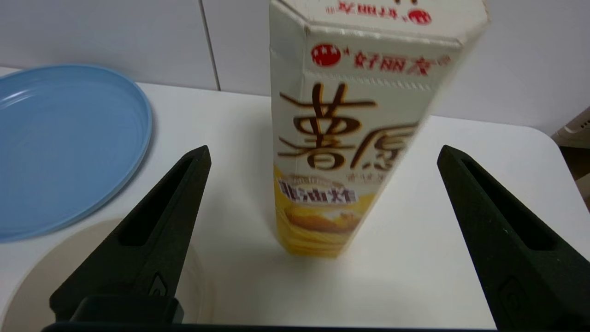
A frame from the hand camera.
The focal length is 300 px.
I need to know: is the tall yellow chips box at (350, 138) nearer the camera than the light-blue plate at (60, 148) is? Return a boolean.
True
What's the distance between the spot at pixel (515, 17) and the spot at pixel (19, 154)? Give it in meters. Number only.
0.481
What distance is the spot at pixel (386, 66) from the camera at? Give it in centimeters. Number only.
8.6
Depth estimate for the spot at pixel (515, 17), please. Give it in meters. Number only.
0.255
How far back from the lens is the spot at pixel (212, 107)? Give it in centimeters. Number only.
35.0
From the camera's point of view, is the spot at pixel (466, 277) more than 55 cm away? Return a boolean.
False
